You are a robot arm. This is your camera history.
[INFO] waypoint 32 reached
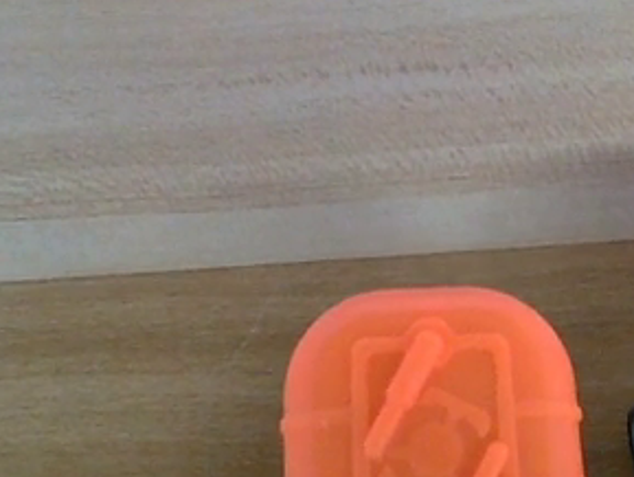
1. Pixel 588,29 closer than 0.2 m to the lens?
yes
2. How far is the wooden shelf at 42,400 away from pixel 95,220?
0.028 m
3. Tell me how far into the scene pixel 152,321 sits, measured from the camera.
0.120 m
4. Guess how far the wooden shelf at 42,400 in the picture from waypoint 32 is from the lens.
0.116 m
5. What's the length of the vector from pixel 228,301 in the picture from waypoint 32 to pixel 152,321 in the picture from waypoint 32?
0.011 m
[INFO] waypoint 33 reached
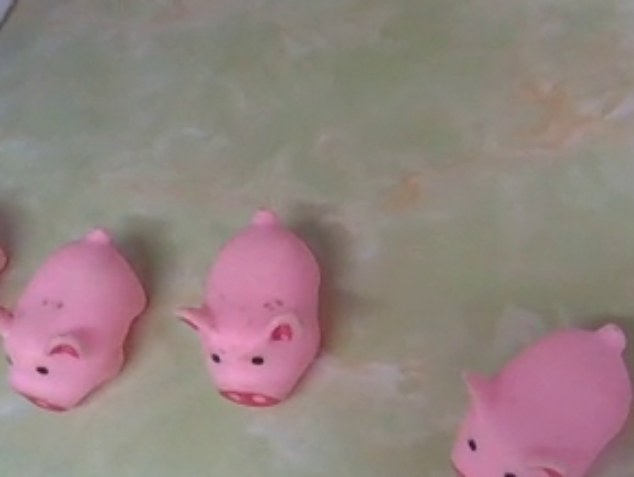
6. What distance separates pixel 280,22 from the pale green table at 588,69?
0.108 m
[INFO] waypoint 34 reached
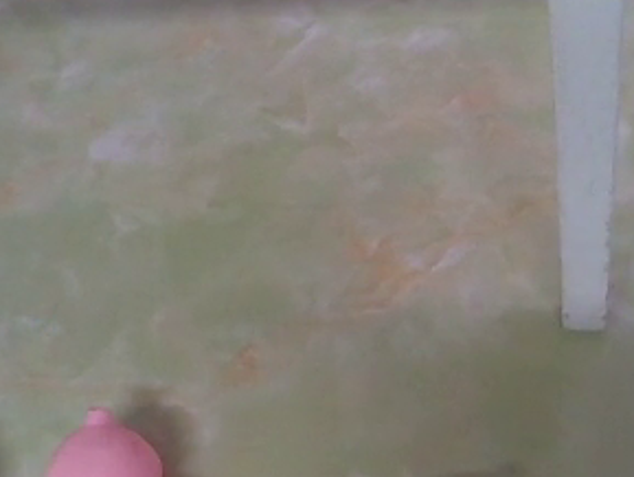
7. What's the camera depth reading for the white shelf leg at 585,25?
0.137 m
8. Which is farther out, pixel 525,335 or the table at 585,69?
pixel 525,335
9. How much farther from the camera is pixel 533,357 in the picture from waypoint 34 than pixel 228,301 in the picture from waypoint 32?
0.116 m
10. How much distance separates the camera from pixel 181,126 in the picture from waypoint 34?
0.318 m
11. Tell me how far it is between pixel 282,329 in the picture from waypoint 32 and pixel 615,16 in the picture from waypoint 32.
0.076 m
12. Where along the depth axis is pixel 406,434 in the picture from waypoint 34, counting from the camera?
0.234 m
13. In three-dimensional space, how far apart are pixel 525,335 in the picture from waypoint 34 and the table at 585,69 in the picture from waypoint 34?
0.111 m
